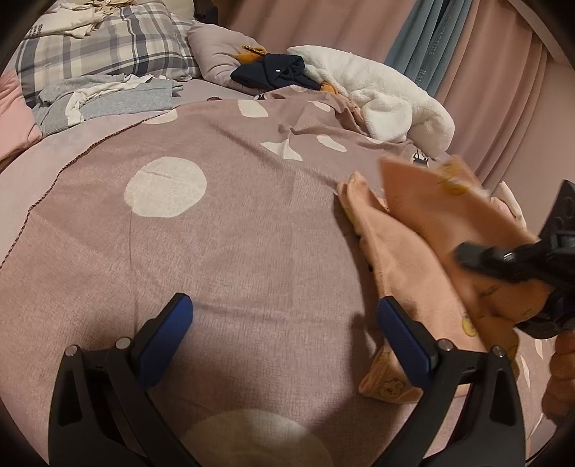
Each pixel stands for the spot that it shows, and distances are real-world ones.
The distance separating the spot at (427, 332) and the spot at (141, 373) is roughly 10.6 cm.
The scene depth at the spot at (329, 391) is 7.7 cm.
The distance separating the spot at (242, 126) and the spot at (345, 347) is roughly 29.0 cm.
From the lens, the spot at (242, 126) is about 27.9 cm away.
